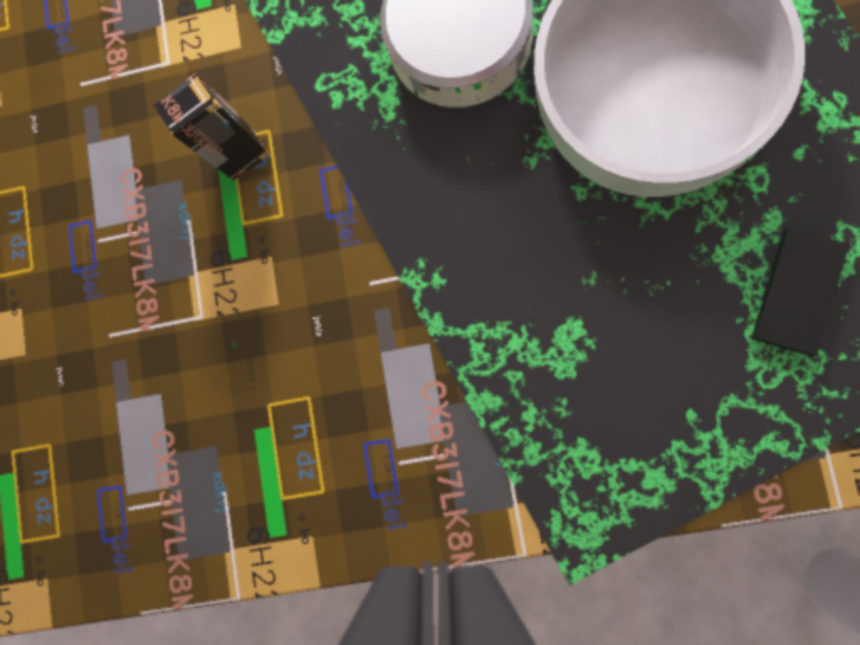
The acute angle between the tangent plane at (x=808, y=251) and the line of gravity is 90°.
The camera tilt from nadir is 10°.
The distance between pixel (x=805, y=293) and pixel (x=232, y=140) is 32 centimetres.
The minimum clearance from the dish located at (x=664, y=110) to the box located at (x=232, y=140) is 16 centimetres.
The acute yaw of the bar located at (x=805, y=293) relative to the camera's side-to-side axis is 72°.
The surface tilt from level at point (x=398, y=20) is 0°.
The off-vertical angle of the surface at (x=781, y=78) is 3°.
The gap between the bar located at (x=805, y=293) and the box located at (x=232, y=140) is 30 centimetres.
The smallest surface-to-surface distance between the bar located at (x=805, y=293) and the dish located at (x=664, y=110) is 4 centimetres.
